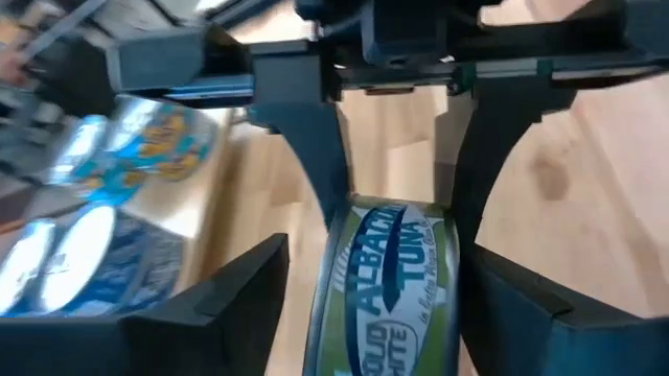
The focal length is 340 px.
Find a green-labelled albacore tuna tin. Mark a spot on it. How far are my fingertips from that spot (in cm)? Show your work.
Where the fingertips would meet: pixel (368, 250), depth: about 11.0 cm
Green-labelled albacore tuna tin: pixel (384, 332), depth: about 7.9 cm
Forward = object depth - fingertip depth = 7.9 - 11.0 = -3.1 cm
Right of the fingertips: about 0.1 cm
Down from the fingertips: about 1.4 cm
Total distance = sqrt(forward^2 + right^2 + down^2) = sqrt((-3.1)^2 + 0.1^2 + 1.4^2) = 3.4 cm
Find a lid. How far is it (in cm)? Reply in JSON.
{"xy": [73, 265], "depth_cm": 23.7}
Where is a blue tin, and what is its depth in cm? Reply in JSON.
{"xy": [112, 267], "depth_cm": 23.1}
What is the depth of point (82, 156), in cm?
33.2
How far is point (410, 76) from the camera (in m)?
0.11
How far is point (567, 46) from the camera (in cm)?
10.2
